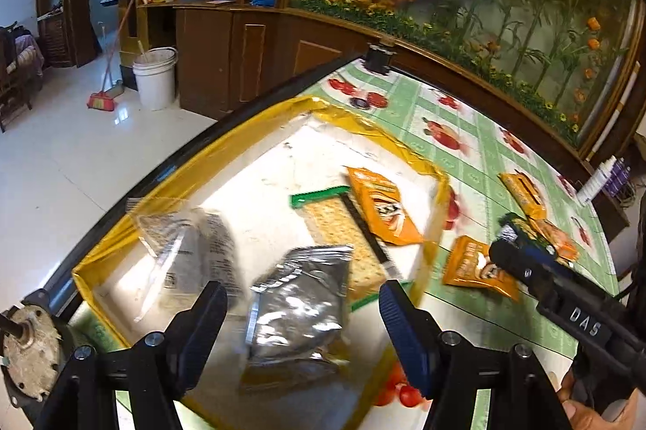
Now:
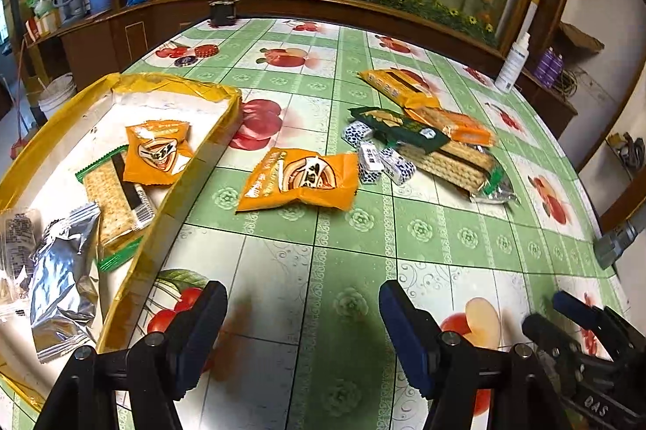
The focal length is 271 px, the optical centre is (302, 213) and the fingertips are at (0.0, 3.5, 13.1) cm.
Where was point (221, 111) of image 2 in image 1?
[425, 185]
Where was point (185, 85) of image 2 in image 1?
[396, 146]
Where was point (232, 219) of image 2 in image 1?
[439, 288]
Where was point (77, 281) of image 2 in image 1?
[340, 326]
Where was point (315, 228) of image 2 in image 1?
[485, 307]
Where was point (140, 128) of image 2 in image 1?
[359, 174]
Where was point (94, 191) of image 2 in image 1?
[329, 228]
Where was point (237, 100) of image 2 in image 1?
[445, 184]
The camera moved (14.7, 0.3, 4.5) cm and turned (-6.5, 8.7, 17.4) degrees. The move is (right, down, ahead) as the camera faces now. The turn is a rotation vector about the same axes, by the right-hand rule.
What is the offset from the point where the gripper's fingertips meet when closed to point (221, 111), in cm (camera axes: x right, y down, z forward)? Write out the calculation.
Same point in image 1: (425, 185)
Lens distortion: too large to triangulate
Depth by eye ≈ 24.2 cm
Right of the camera ≈ -7.9 cm
Down from the camera ≈ -10.0 cm
From the fingertips = (right, down, depth) − fingertips = (-7.9, -10.0, 24.2) − (0.0, 3.5, 13.1) = (-7.9, -13.5, 11.1) cm
Is that point where the fingertips would close? no
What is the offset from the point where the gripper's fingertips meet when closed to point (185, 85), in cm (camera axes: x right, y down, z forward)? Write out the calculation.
Same point in image 1: (396, 146)
Lens distortion: too large to triangulate
Depth by eye ≈ 23.0 cm
Right of the camera ≈ -11.7 cm
Down from the camera ≈ -12.9 cm
From the fingertips = (right, down, depth) − fingertips = (-11.7, -12.9, 23.0) − (0.0, 3.5, 13.1) = (-11.7, -16.4, 9.9) cm
Is that point where the fingertips would close? no
